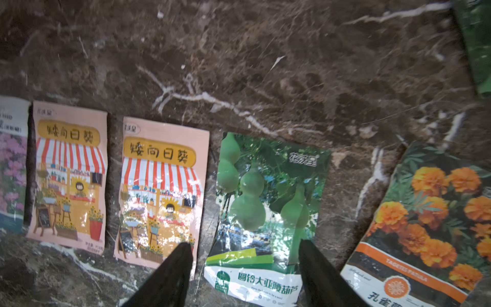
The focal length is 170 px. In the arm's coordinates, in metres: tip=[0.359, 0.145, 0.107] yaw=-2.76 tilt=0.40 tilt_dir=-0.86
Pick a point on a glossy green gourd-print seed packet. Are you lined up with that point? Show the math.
Glossy green gourd-print seed packet: pixel (271, 174)
Where the gripper would land: (257, 195)
Gap right in the picture ≈ 0.015 m
Gap up in the picture ≈ 0.022 m
Picture right, in the arm's axes = (cos(yaw), sin(yaw)) = (cos(-2.76), sin(-2.76)) = (-0.928, -0.372)
Picture up, in the arm's axes = (-sin(yaw), cos(yaw)) = (0.372, -0.928)
Move = gap right × picture right + gap up × picture up = 0.015 × (-0.928, -0.372) + 0.022 × (0.372, -0.928) = (-0.006, -0.026) m
New position = tip + move = (0.359, 0.145) + (-0.006, -0.026) = (0.353, 0.119) m
Length of the move = √((-0.006)² + (-0.026)²) = 0.027 m
Lined up (within 0.02 m)? 0.027 ≥ 0.02, so no
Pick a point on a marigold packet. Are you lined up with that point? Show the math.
Marigold packet: pixel (418, 261)
Where the gripper would land: (257, 195)
Gap right in the picture ≈ 0.161 m
Gap up in the picture ≈ -0.056 m
Picture right, in the arm's axes = (cos(yaw), sin(yaw)) = (cos(-2.76), sin(-2.76)) = (-0.928, -0.372)
Picture up, in the arm's axes = (-sin(yaw), cos(yaw)) = (0.372, -0.928)
Move = gap right × picture right + gap up × picture up = 0.161 × (-0.928, -0.372) + (-0.056) × (0.372, -0.928) = (-0.170, -0.008) m
New position = tip + move = (0.359, 0.145) + (-0.170, -0.008) = (0.189, 0.137) m
Length of the move = √((-0.170)² + (-0.008)²) = 0.170 m
Lined up (within 0.02 m)? 0.170 ≥ 0.02, so no
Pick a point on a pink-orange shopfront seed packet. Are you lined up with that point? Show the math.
Pink-orange shopfront seed packet: pixel (69, 208)
Where the gripper would land: (257, 195)
Gap right in the picture ≈ -0.244 m
Gap up in the picture ≈ -0.029 m
Picture right, in the arm's axes = (cos(yaw), sin(yaw)) = (cos(-2.76), sin(-2.76)) = (-0.928, -0.372)
Picture up, in the arm's axes = (-sin(yaw), cos(yaw)) = (0.372, -0.928)
Move = gap right × picture right + gap up × picture up = -0.244 × (-0.928, -0.372) + (-0.029) × (0.372, -0.928) = (0.216, 0.118) m
New position = tip + move = (0.359, 0.145) + (0.216, 0.118) = (0.575, 0.263) m
Length of the move = √(0.216² + 0.118²) = 0.246 m
Lined up (within 0.02 m)? 0.246 ≥ 0.02, so no
